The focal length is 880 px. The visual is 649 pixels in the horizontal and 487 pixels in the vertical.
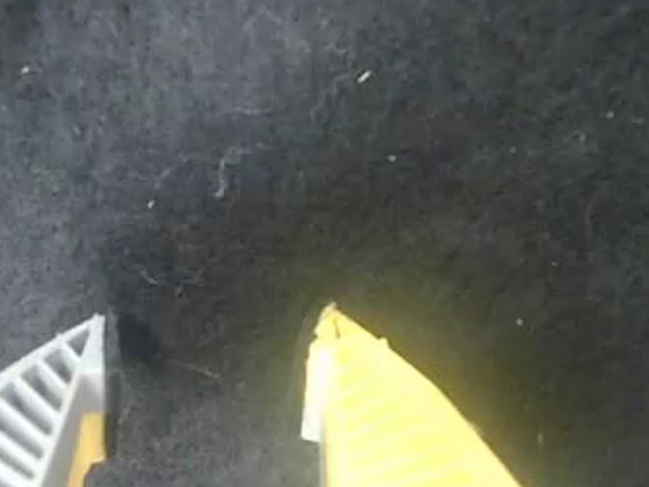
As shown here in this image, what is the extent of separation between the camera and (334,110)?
0.114 metres

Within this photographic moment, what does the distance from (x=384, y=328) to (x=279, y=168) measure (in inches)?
1.09

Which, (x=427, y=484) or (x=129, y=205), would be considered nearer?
(x=427, y=484)

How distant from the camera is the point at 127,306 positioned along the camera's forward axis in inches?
4.74

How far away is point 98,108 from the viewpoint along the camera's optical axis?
0.110 metres

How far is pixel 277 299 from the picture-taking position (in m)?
0.123

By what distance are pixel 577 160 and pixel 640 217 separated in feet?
0.039

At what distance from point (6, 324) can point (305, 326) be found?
0.136ft

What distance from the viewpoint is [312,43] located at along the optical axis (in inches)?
4.37

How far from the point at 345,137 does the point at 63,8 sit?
0.129 feet

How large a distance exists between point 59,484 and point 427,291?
0.182ft

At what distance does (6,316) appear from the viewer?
0.119 meters

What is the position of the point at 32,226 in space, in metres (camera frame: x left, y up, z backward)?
(0.039, 0.002, -0.115)

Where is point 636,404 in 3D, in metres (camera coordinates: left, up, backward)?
(-0.044, -0.023, -0.135)

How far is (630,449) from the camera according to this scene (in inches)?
5.40

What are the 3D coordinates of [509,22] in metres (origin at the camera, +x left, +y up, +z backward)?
(-0.023, 0.027, -0.113)

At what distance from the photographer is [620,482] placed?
13.9cm

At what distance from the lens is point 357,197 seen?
4.68 inches

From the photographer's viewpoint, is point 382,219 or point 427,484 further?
point 382,219

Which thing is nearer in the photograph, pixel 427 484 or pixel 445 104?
pixel 427 484

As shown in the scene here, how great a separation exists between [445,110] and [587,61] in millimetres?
18
